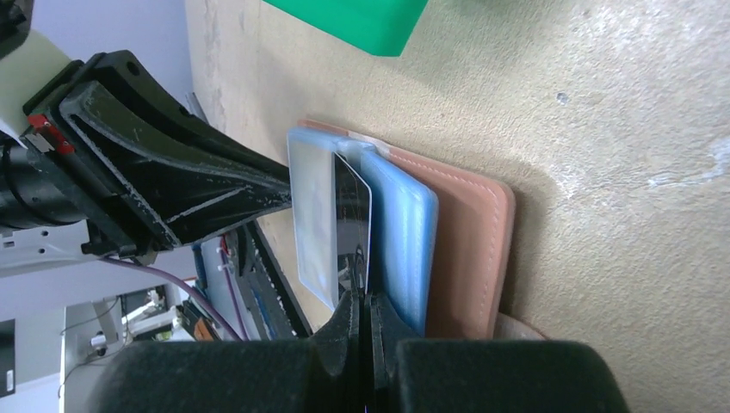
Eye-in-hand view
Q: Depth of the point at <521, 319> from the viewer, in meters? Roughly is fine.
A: about 0.11 meters
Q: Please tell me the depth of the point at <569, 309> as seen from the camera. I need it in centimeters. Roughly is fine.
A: about 10 centimeters
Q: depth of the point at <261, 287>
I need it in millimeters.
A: about 407 millimeters
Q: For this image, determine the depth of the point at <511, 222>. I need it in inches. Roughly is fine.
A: about 4 inches
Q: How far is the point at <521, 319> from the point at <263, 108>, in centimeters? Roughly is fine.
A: about 25 centimeters
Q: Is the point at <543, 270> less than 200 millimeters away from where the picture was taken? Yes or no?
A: yes
